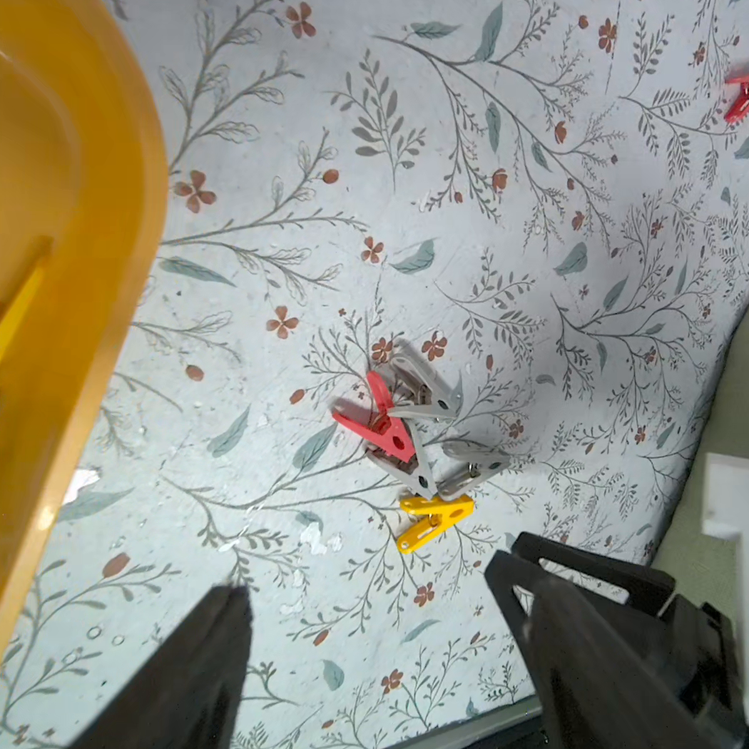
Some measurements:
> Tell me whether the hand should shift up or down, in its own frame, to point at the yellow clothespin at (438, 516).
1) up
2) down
2)
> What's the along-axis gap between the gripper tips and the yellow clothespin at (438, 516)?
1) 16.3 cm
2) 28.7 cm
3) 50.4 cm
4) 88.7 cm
1)
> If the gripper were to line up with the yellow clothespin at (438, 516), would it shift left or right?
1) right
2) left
1)
